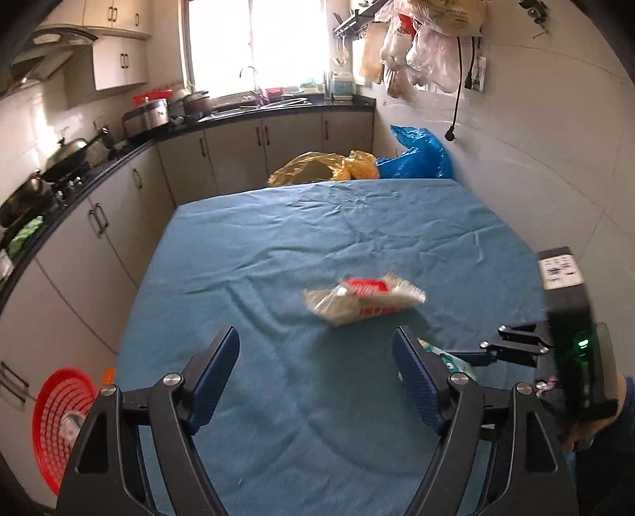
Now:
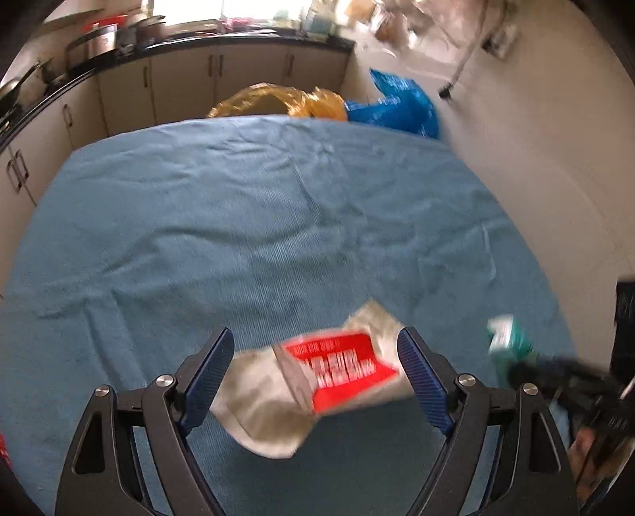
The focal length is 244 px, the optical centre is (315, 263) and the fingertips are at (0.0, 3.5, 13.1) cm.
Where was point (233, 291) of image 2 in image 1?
[316, 271]
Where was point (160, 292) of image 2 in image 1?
[276, 274]
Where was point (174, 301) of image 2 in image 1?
[284, 277]
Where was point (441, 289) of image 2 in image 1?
[436, 267]
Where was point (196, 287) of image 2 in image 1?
[296, 271]
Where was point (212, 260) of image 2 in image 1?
[304, 259]
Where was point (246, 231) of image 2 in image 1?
[319, 247]
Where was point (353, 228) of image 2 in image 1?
[379, 241]
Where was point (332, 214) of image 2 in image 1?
[366, 235]
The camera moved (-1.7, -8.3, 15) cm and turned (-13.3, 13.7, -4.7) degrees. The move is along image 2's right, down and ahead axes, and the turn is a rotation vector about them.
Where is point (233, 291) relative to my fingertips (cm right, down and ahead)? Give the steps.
In image 1: (316, 271)
Lens distortion: small
Without the rotation = (316, 271) rotated by (13.3, -13.7, 4.7) degrees = (258, 210)
Disparity in y = 210 - 291 = -81 px
Pixels from centre = 210 - 263 = -53 px
Depth = (focal length * move down - pixels from centre * move ahead) / disparity = (244 * (-8.3) - (-53) * 15) / (-81) = (-2025.2 - (-795)) / (-81) = -1230.2 / (-81) = 15.2 cm
Right of the camera: about -5.4 cm
Down from the camera: about 1.9 cm
From the fingertips = (right, down, depth) - fingertips = (-5.4, 1.9, 15.2) - (0.0, 3.5, 13.1) = (-5.4, -1.6, 2.1) cm
Is that point where the fingertips would close? no
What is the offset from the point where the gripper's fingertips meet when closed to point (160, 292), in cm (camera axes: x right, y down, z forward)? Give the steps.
In image 1: (276, 274)
Lens distortion: significant, but it mostly cancels in the depth
Without the rotation = (276, 274) rotated by (13.3, -13.7, 4.7) degrees = (213, 209)
Disparity in y = 209 - 292 = -83 px
Pixels from centre = 209 - 263 = -54 px
Depth = (focal length * move down - pixels from centre * move ahead) / disparity = (244 * (-8.3) - (-54) * 15) / (-83) = (-2025.2 - (-810)) / (-83) = -1215.2 / (-83) = 14.6 cm
Right of the camera: about -11.0 cm
Down from the camera: about 2.0 cm
From the fingertips = (right, down, depth) - fingertips = (-11.0, 2.0, 14.6) - (0.0, 3.5, 13.1) = (-11.0, -1.5, 1.5) cm
Is that point where the fingertips would close? no
